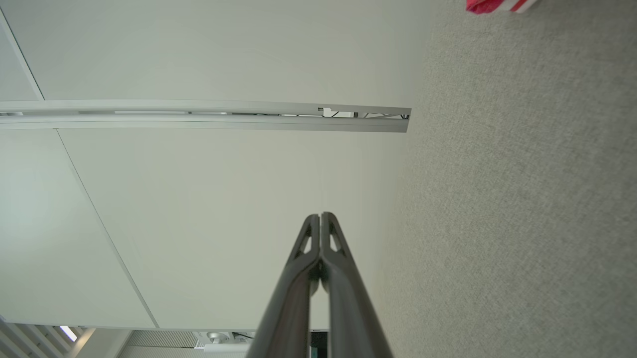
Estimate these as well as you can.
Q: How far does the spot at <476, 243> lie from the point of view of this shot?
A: It's 0.200 meters away.
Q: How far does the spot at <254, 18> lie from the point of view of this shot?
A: It's 0.533 meters away.
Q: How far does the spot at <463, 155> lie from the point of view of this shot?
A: It's 0.218 meters away.
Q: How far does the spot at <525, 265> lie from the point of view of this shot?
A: It's 0.154 meters away.
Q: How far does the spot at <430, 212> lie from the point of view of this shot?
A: It's 0.280 meters away.
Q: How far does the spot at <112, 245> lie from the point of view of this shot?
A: It's 0.816 meters away.
